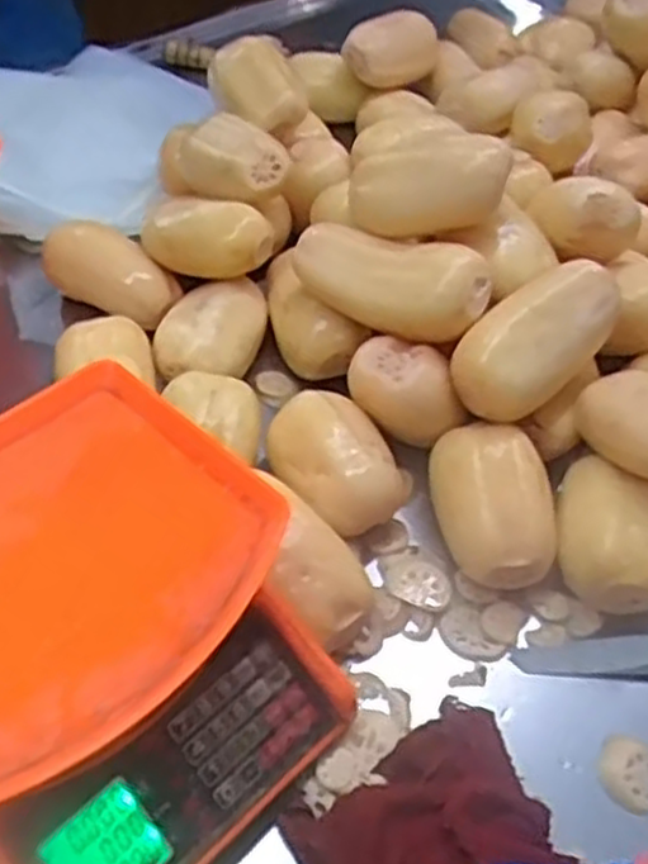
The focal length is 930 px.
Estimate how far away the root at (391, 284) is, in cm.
74.8
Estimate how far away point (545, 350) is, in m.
0.684
